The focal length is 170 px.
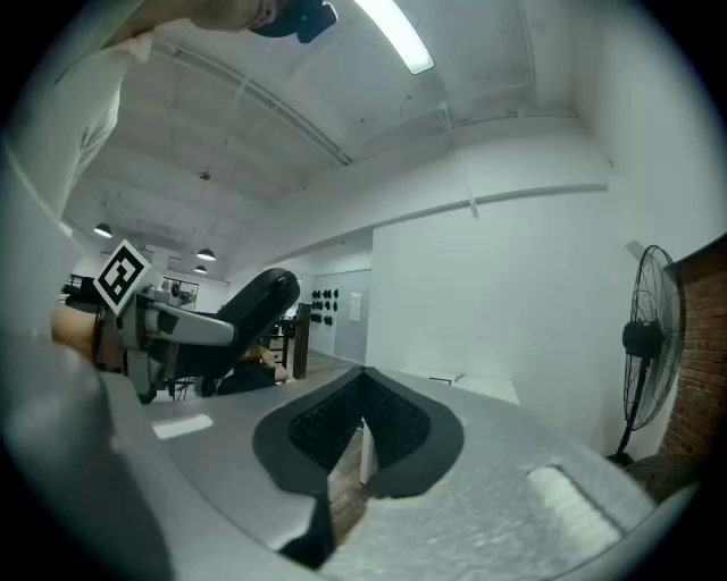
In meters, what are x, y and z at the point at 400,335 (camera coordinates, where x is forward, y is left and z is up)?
(1.337, -0.288, -0.382)

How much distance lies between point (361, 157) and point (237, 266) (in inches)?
193.45

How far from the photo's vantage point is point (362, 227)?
1.730 metres

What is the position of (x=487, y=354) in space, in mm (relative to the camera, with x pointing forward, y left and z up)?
(938, -802, -435)

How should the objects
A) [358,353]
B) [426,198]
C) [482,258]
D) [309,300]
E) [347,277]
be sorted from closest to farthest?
[482,258] → [426,198] → [358,353] → [347,277] → [309,300]

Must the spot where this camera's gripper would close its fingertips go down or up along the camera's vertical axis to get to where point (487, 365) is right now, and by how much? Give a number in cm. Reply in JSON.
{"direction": "down", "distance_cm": 45.6}

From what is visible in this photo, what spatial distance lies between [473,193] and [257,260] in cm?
409.6

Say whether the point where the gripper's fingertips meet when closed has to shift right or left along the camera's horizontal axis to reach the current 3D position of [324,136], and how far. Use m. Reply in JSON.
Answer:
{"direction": "left", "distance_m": 0.488}

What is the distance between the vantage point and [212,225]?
377.1cm

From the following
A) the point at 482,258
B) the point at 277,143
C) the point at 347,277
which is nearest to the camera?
the point at 482,258

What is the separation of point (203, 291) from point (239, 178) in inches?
180.51

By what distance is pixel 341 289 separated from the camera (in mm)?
4136

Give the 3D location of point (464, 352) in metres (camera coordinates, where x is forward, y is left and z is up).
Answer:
(1.035, -0.676, -0.439)

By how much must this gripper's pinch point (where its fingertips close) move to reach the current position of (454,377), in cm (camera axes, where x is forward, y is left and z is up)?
(87.8, -60.4, -53.9)

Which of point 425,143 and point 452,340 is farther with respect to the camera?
point 425,143

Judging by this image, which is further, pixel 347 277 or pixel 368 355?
pixel 347 277

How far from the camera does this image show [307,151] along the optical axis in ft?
6.689

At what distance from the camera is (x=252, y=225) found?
410.6 centimetres

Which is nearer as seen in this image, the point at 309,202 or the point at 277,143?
the point at 277,143

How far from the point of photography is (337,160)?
2039 mm

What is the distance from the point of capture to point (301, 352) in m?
2.185

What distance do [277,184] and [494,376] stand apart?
4051 mm

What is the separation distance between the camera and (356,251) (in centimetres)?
396.3

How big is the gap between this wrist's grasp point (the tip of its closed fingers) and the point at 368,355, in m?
1.476

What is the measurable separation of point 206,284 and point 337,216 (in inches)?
238.42

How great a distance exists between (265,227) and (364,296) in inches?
112.97

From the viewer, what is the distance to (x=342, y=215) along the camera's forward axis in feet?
6.447
